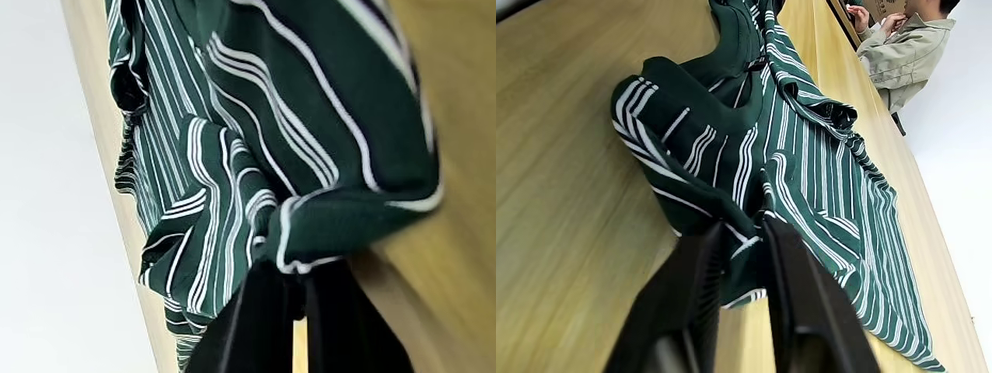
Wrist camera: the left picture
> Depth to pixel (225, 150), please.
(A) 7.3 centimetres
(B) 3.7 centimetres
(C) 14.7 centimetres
(C) 14.7 centimetres
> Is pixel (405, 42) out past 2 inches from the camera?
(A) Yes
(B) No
(A) Yes
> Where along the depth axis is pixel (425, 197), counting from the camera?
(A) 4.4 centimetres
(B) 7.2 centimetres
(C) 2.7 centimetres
(B) 7.2 centimetres
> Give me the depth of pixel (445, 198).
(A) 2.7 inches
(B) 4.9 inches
(A) 2.7 inches
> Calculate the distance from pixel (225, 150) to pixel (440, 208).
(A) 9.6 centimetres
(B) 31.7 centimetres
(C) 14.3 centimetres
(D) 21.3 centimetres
(A) 9.6 centimetres
